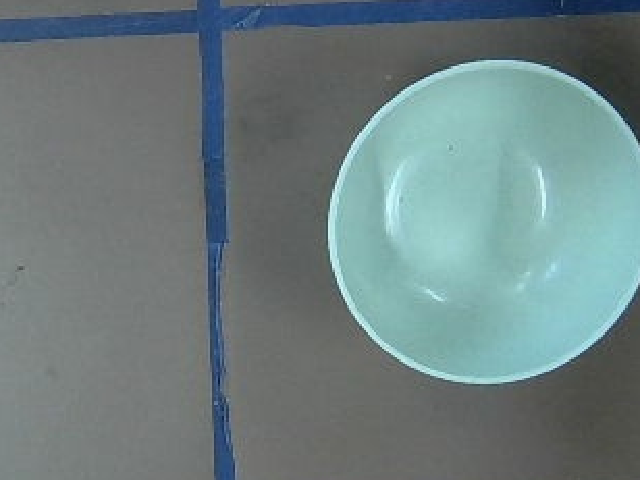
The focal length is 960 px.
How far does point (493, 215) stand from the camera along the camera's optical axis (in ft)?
1.50

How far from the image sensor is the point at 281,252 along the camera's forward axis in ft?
1.49

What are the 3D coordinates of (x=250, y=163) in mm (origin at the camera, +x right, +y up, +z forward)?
(-32, 36, 444)

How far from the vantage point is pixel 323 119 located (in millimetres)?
444

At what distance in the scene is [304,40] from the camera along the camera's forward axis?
436 mm

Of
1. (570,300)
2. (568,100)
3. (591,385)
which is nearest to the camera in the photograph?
(568,100)

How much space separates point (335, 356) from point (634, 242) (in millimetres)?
144

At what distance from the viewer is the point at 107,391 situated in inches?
17.99

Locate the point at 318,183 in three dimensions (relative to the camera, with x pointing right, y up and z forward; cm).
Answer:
(-0.1, 2.6, 45.0)

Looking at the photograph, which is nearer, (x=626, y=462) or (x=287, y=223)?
(x=287, y=223)

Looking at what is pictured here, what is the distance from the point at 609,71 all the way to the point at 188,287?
0.22 m

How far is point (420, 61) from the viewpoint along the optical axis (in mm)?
444

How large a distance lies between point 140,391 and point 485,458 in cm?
17.3

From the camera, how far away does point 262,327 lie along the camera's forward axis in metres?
0.46

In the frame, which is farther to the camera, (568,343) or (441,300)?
(441,300)

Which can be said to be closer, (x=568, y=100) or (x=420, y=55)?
(x=568, y=100)

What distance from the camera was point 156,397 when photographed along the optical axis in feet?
1.51

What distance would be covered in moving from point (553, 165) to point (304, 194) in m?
0.11

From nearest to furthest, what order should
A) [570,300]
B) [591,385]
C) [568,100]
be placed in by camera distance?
1. [568,100]
2. [570,300]
3. [591,385]

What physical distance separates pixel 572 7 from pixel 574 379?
17.7cm

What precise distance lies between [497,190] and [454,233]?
1.11 inches

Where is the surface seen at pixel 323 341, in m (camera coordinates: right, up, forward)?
(0.001, -0.049, 0.465)

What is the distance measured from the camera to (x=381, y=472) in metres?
0.48
